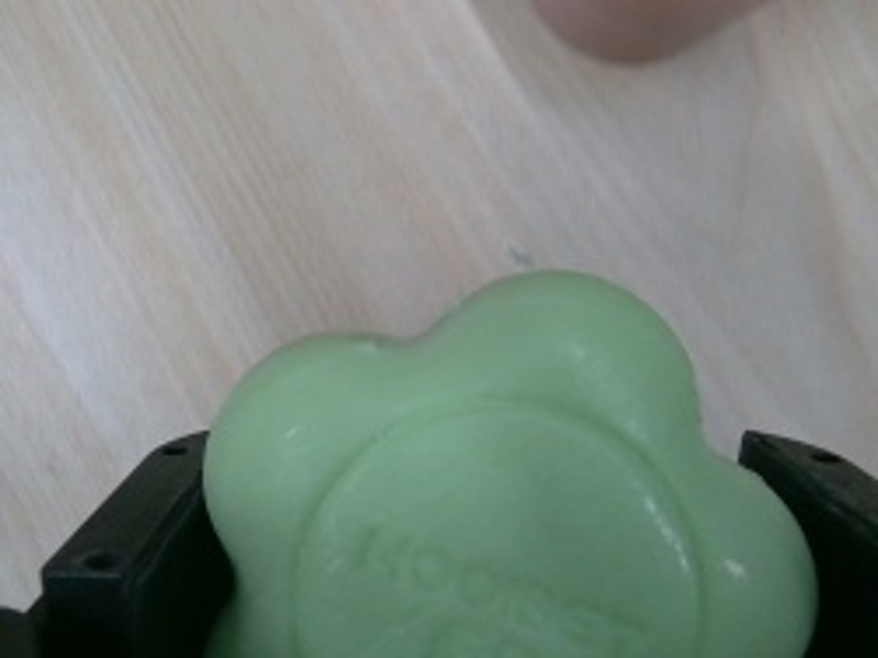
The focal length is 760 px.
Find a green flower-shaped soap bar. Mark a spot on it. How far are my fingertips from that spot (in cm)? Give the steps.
Where the fingertips would meet: at (471, 463), depth ≈ 11.2 cm
Green flower-shaped soap bar: at (522, 603), depth ≈ 6.6 cm
Ahead = object depth - fingertip depth = 6.6 - 11.2 = -4.6 cm
Right of the fingertips ≈ 0.1 cm
Down from the fingertips ≈ 0.9 cm
Distance = √(ahead² + right² + down²) = √((-4.6)² + 0.1² + 0.9²) = 4.7 cm
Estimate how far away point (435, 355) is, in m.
0.071
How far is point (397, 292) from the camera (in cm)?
15.0
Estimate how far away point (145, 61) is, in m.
0.148
